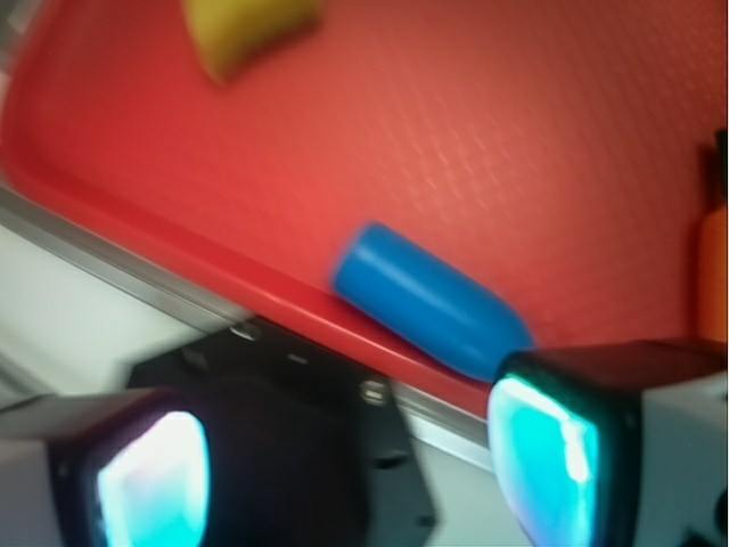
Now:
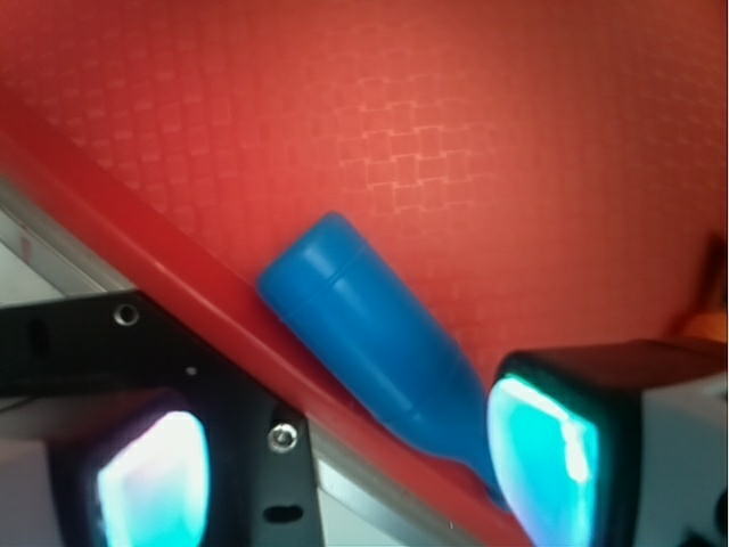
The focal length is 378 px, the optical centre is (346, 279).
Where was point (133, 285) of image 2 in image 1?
[250, 311]
